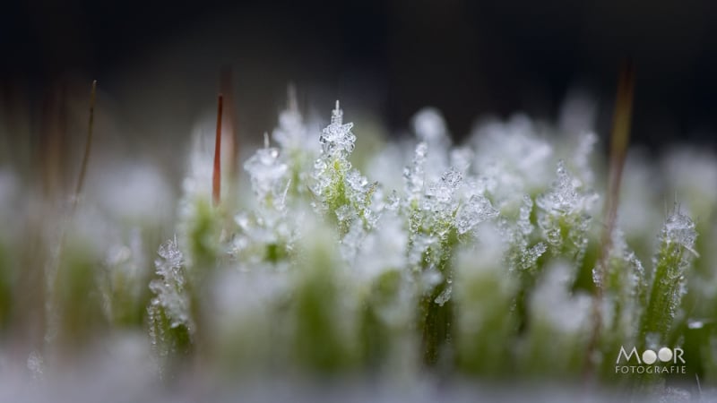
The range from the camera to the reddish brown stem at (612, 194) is 0.053 m.
